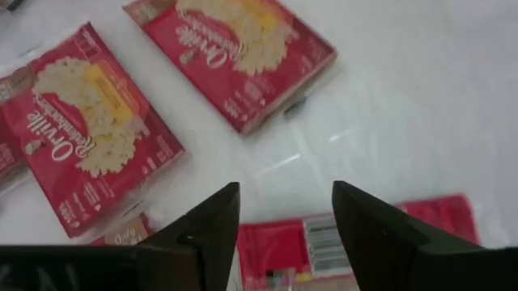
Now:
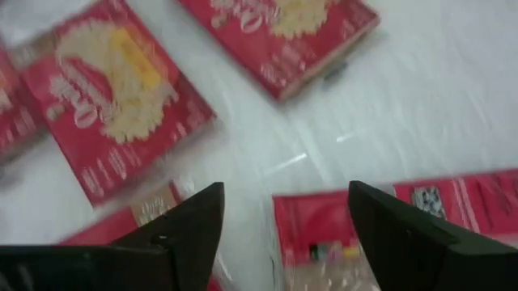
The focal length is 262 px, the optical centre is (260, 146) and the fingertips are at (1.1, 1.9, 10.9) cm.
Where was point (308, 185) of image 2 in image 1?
[266, 214]
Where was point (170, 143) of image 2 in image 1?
[141, 176]
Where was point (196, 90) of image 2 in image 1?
[165, 124]
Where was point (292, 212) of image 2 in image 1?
[252, 239]
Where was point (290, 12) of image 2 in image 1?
[252, 49]
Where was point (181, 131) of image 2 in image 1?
[151, 164]
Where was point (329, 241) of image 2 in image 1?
[284, 267]
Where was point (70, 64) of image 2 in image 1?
[46, 100]
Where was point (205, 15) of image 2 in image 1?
[174, 51]
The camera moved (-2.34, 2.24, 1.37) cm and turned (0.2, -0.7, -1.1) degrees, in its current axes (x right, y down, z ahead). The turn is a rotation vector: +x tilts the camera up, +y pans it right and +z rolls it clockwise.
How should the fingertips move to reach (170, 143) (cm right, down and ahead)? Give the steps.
In image 1: (141, 176)
Lens distortion: small
Without the rotation = (141, 176) rotated by (-0.2, 0.7, 1.1) degrees = (144, 175)
Parallax in y = 175 - 143 = 32 px
Pixels from centre = 175 - 146 = 29 px
Depth = (focal length · move down - pixels from centre · move ahead) / parallax = (262 · 2.24 - 29 · 1.37) / 32 = (586.88 - 39.73) / 32 = 547.15 / 32 = 17.1 cm
Right of the camera = (x - centre x) · depth / focal length = (170 - 260) · 17.1 / 262 = -5.9 cm
Down from the camera = (y - centre y) · depth / focal length = (143 - 146) · 17.1 / 262 = -0.2 cm
Offset = (right, down, depth) - fingertips = (-5.9, -0.2, 17.1) - (1.1, 1.9, 10.9) = (-7.0, -2.1, 6.2) cm
Is that point where the fingertips would close? no
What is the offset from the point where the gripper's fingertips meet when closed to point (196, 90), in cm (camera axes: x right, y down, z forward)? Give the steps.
In image 1: (165, 124)
Lens distortion: small
Without the rotation = (165, 124) rotated by (-0.2, 0.7, 1.1) degrees = (169, 123)
Parallax in y = 123 - 90 = 33 px
Pixels from centre = 123 - 146 = -23 px
Depth = (focal length · move down - pixels from centre · move ahead) / parallax = (262 · 2.24 - (-23) · 1.37) / 33 = (586.88 - (-31.51)) / 33 = 618.39 / 33 = 18.7 cm
Right of the camera = (x - centre x) · depth / focal length = (196 - 260) · 18.7 / 262 = -4.6 cm
Down from the camera = (y - centre y) · depth / focal length = (90 - 146) · 18.7 / 262 = -4.0 cm
Offset = (right, down, depth) - fingertips = (-4.6, -4.0, 18.7) - (1.1, 1.9, 10.9) = (-5.7, -5.9, 7.8) cm
Is that point where the fingertips would close? no
